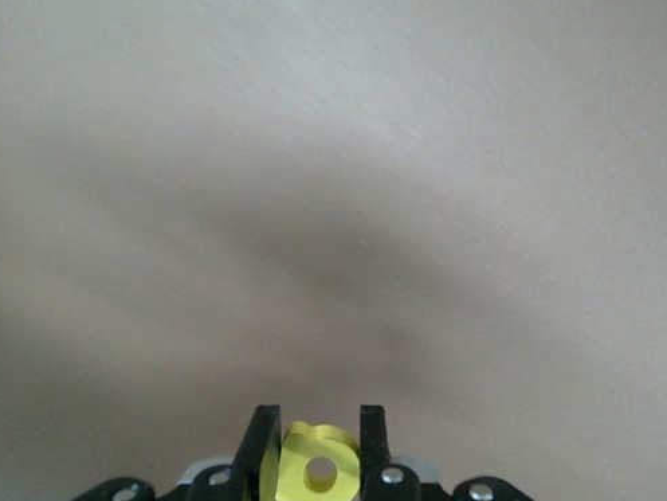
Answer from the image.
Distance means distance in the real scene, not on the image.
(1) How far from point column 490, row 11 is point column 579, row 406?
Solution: They're about 7.0 in apart.
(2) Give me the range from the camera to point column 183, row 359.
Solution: Roughly 9.3 in from the viewpoint.
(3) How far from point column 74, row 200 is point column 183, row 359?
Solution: Approximately 3.2 in.
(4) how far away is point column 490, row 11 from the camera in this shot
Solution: Point column 490, row 11 sits about 8.0 in away.
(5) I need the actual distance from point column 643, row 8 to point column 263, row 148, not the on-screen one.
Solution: Around 6.5 in.
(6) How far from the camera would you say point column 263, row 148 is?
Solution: Its depth is about 8.5 in.
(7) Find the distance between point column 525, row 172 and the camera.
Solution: I'd estimate 8.5 in.
